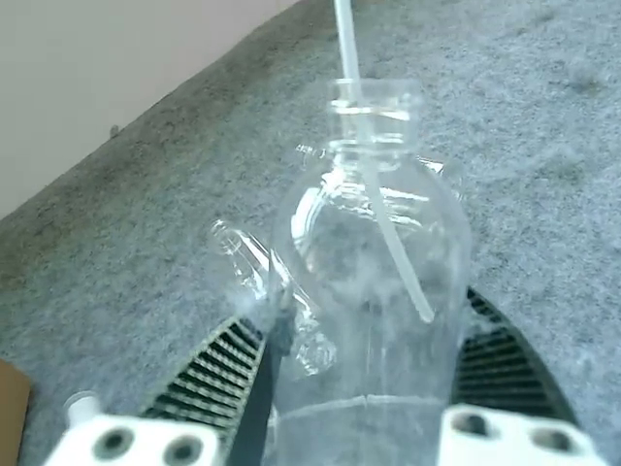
Prompt: How far is the spot at (251, 53) from the spot at (150, 250) (cm)?
Response: 27.3

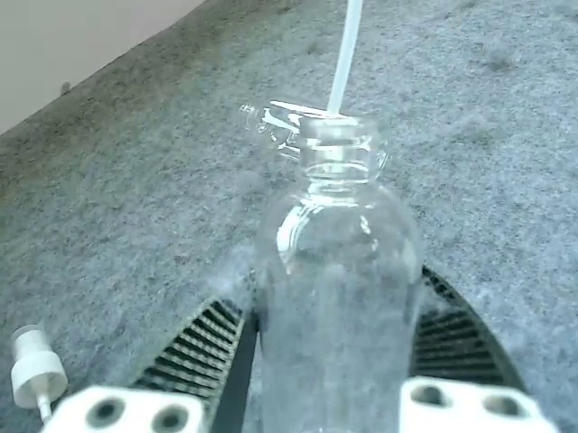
Prompt: How far is the spot at (271, 14) from the spot at (13, 238) (cm)?
Response: 33.6

